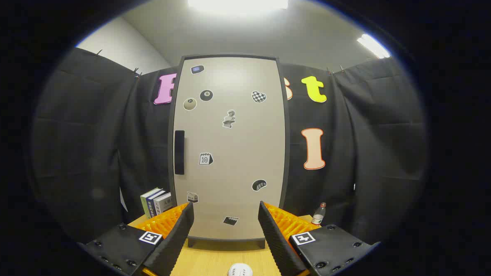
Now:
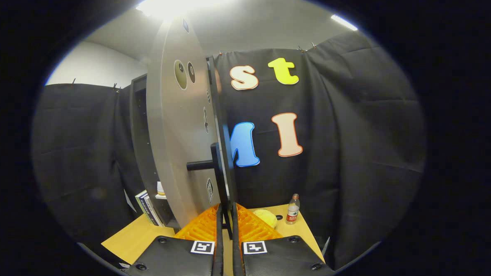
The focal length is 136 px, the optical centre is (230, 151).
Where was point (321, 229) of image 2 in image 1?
hidden
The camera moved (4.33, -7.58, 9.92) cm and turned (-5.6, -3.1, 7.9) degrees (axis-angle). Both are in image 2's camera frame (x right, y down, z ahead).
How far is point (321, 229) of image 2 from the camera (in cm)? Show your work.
Same point in image 1: hidden, so can't triangulate
Depth by eye ≈ 64.3 cm
